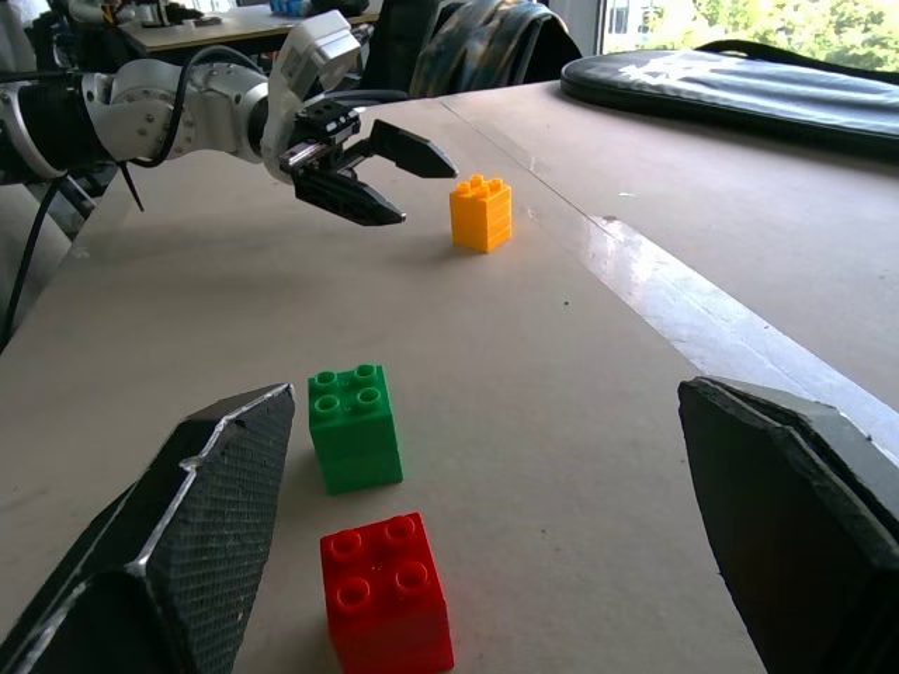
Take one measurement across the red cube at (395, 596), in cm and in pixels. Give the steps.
True size ≈ 3.1 cm
Endpoints: (326, 607), (442, 590)
Apparent size = √((442 − 326)² + (607 − 590)²) = 117 px
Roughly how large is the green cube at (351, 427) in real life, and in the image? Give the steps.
True size ≈ 4.7 cm
Endpoints: (341, 372), (363, 488)
Apparent size = √((363 − 341)² + (488 − 372)²) = 118 px
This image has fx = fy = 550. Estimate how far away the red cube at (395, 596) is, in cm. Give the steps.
Distance = focal length × true size ÷ apparent size = 550 × 3.1 ÷ 117 = 14.6 cm
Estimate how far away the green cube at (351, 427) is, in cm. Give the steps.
Distance = focal length × true size ÷ apparent size = 550 × 4.7 ÷ 118 = 21.9 cm
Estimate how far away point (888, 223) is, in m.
0.356
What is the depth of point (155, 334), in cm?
32.0
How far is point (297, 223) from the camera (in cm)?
42.9
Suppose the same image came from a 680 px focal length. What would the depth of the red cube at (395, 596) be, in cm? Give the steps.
Distance = focal length × true size ÷ apparent size = 680 × 3.1 ÷ 117 = 18.0 cm
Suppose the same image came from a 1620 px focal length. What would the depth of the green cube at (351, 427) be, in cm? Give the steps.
Distance = focal length × true size ÷ apparent size = 1620 × 4.7 ÷ 118 = 64.5 cm
